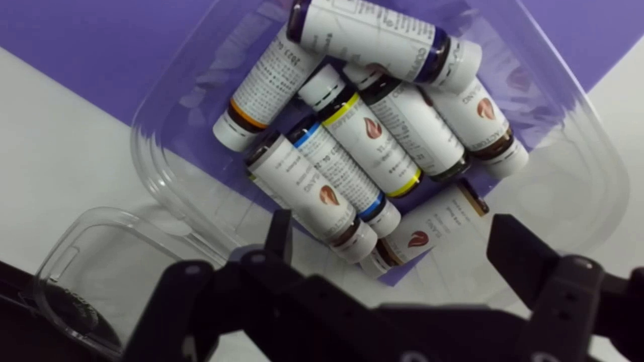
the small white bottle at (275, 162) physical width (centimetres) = 2.3
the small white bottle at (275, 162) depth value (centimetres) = 17.1
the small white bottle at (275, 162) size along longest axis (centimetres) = 8.1
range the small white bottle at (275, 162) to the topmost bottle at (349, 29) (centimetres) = 6.6
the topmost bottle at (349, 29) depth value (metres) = 0.142
